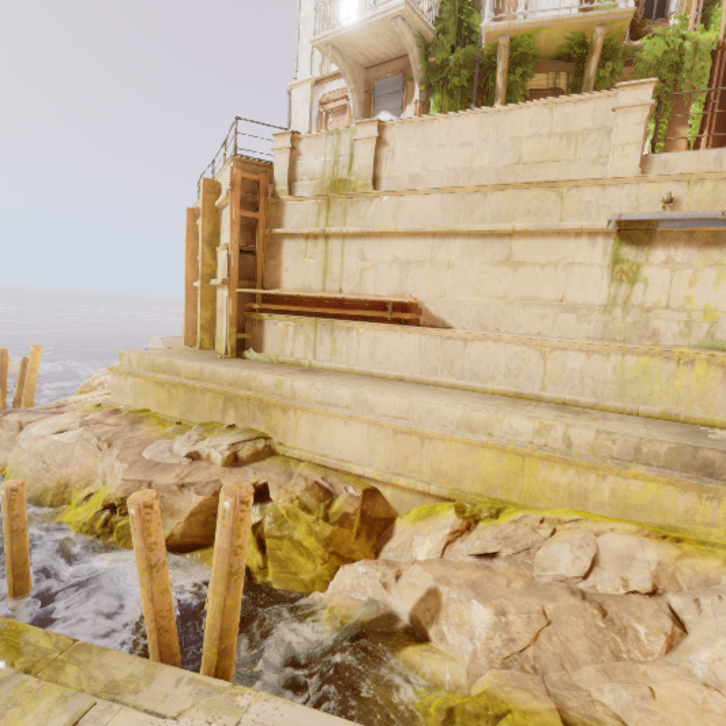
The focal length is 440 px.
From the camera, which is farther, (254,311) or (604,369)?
(254,311)

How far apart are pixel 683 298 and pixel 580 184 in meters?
2.69

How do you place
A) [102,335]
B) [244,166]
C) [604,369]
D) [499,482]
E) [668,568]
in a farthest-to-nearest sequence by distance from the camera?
1. [102,335]
2. [244,166]
3. [604,369]
4. [499,482]
5. [668,568]

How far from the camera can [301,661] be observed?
609cm

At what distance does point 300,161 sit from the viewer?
428 inches

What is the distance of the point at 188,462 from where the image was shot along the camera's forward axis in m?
8.35

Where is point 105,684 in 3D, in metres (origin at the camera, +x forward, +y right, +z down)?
(4.67, -2.76, 3.44)

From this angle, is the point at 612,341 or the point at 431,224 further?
the point at 431,224

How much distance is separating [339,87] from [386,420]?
1354 centimetres

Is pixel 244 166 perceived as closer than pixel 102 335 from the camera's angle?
Yes

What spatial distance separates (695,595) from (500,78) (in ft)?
43.1

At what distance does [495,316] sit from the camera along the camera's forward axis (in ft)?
28.9

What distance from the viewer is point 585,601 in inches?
201

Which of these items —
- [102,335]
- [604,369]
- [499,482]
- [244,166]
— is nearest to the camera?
[499,482]

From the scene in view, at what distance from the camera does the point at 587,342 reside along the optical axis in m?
7.89

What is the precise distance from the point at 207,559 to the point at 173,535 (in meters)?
0.73

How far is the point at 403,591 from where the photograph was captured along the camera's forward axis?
248 inches

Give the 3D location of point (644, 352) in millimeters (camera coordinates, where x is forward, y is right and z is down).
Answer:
(7530, 4893, -189)

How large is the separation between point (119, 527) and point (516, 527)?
6774 mm

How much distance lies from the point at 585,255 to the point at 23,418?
43.7 ft

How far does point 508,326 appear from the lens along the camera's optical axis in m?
8.71

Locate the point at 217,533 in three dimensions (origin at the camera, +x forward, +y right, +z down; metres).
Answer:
(5.01, -1.68, 1.96)

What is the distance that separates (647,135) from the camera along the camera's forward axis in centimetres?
1211
